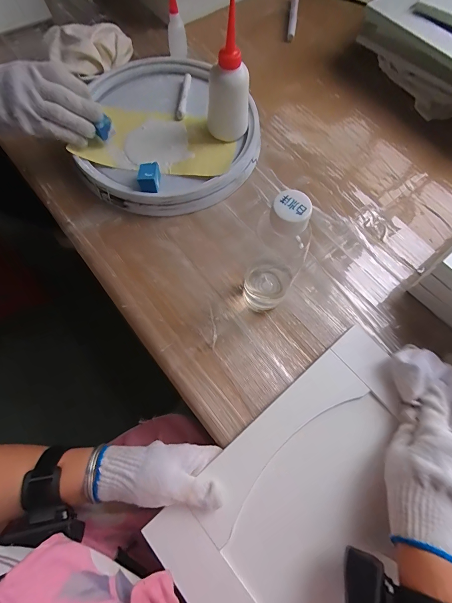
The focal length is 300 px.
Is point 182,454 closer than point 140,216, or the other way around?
point 182,454

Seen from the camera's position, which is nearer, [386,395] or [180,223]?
[386,395]

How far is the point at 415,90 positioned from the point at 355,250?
13.51 inches

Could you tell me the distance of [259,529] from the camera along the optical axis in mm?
316

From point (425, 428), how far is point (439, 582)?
4.77 inches

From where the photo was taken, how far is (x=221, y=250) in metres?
0.438

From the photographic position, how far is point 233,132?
469mm

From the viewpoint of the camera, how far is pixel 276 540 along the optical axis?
31.6cm

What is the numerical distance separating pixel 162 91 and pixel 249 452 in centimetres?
57.0

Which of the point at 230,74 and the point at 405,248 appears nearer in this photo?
the point at 230,74

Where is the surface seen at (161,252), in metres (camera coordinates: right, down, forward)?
(-0.093, -0.070, 0.434)

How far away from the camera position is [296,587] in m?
0.305

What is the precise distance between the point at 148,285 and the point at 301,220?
0.815 feet

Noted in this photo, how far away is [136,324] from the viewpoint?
404mm

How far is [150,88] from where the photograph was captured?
0.523m

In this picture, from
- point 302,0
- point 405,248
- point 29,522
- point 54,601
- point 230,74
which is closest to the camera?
point 54,601

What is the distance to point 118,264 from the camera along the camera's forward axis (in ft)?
1.395

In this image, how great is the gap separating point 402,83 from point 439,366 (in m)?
0.509

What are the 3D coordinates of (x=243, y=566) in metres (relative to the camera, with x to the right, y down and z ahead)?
(0.017, 0.268, 0.305)

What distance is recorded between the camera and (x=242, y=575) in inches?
11.95

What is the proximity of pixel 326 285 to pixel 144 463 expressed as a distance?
31.4 centimetres

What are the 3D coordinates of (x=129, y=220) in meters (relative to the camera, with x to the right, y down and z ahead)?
(-0.145, -0.122, 0.453)

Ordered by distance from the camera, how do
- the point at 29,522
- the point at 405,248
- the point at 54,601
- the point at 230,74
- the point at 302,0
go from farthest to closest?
1. the point at 302,0
2. the point at 405,248
3. the point at 230,74
4. the point at 29,522
5. the point at 54,601
